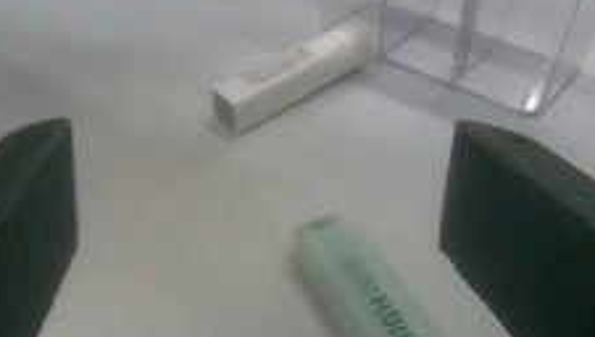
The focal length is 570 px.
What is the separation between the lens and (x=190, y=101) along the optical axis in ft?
0.952

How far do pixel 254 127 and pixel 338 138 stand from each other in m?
0.040

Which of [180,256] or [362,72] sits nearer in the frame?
[180,256]

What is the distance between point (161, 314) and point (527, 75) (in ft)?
0.628

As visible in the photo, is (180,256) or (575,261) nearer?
(575,261)

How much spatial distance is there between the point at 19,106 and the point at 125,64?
63 mm

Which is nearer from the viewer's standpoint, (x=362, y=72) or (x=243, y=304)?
(x=243, y=304)

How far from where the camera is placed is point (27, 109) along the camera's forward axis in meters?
0.283

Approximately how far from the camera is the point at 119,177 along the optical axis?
0.814 feet

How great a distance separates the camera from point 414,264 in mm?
220

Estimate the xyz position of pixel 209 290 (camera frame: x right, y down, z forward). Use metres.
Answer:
(-0.032, 0.044, 0.207)

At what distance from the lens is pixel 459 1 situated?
271 millimetres

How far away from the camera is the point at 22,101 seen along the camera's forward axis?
0.944 ft

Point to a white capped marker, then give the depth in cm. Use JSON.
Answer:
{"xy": [293, 75], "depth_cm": 27.5}

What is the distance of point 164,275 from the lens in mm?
211

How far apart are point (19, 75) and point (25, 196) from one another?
269 millimetres

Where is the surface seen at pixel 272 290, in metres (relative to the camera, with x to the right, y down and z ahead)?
(-0.010, 0.043, 0.209)

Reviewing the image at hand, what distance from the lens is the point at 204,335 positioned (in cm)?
19.5
